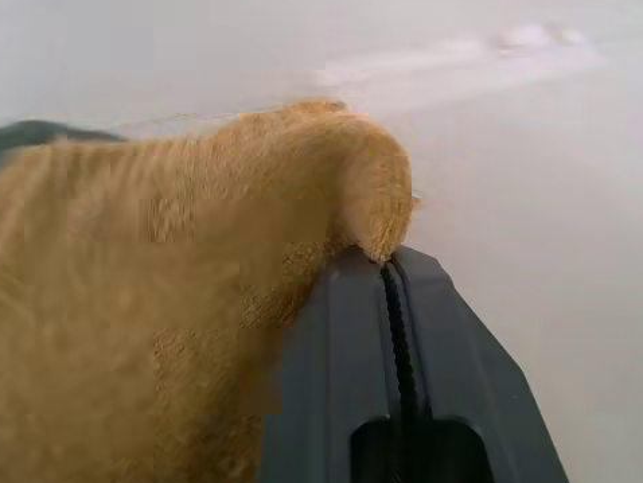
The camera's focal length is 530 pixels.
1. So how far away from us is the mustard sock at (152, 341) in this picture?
9.9 centimeters
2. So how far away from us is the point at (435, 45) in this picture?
28.5 centimeters
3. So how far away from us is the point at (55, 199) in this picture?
12.2 centimeters
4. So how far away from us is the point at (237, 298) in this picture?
9.8 centimeters
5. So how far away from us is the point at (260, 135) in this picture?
10.2 centimeters
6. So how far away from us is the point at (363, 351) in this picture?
6.6 centimeters
